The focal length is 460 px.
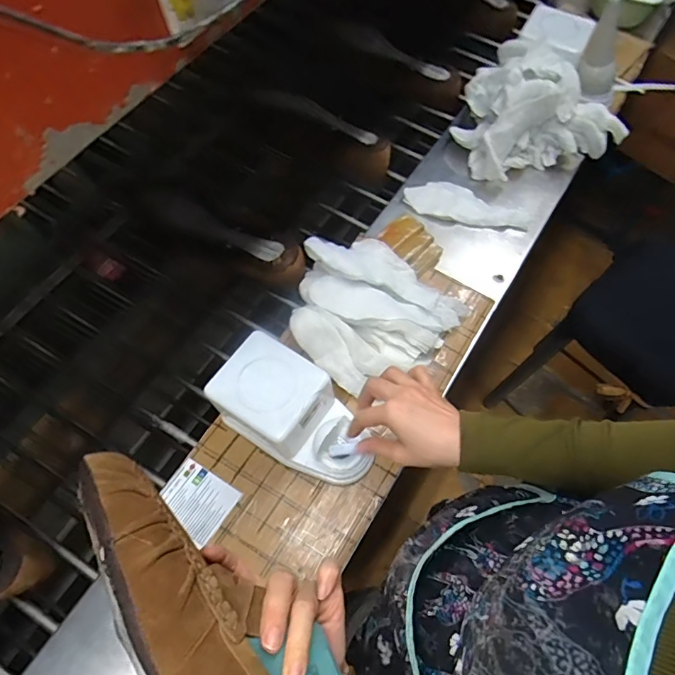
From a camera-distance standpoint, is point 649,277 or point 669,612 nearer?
point 669,612

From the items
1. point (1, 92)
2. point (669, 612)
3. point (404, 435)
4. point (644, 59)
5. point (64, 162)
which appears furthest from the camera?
point (644, 59)

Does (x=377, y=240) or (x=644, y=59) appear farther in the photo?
(x=644, y=59)

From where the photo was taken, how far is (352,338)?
0.589m

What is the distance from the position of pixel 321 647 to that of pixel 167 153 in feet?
3.155

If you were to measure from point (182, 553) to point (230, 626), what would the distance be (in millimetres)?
53

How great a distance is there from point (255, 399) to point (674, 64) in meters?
1.370

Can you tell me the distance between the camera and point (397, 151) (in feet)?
2.880

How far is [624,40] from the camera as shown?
93.3 centimetres

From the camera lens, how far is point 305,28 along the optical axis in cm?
104.1

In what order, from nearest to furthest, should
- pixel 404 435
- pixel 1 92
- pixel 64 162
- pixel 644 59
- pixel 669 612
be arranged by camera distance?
pixel 669 612 < pixel 1 92 < pixel 64 162 < pixel 404 435 < pixel 644 59

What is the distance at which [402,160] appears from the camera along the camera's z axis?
0.881m

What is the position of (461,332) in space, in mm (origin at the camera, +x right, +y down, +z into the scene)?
(180, -6, 650)

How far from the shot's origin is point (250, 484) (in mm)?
559

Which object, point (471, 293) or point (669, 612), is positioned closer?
point (669, 612)

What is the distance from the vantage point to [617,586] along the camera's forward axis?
0.196 metres

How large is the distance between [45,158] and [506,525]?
1.421 ft

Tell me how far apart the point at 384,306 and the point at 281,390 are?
196 millimetres

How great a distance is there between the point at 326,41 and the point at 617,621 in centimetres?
114.2

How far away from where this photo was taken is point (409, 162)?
881 millimetres

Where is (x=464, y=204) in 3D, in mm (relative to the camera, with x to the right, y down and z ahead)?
(211, -215, 760)

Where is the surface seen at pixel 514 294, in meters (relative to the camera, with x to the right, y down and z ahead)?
(0.636, -0.151, 1.608)

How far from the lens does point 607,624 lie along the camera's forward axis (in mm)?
190
